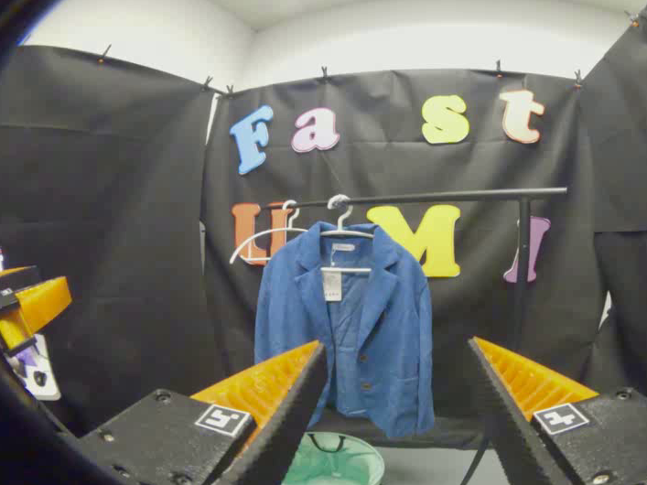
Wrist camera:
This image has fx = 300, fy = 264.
> the depth at the blue jacket seen at <372, 325>, in mm? Number only.
679
> Identify the one closer to the camera: point <443, 286> or point <332, 19>.
point <443, 286>
> How far does the camera sit from point <438, 374>, in mm? Number only.
1063
> Check whether point <531, 112> lies at a greater depth than point <202, 243>. Reply YES or NO.
NO
> Need to know the nearer one: point <294, 161> or point <497, 248>.
point <497, 248>
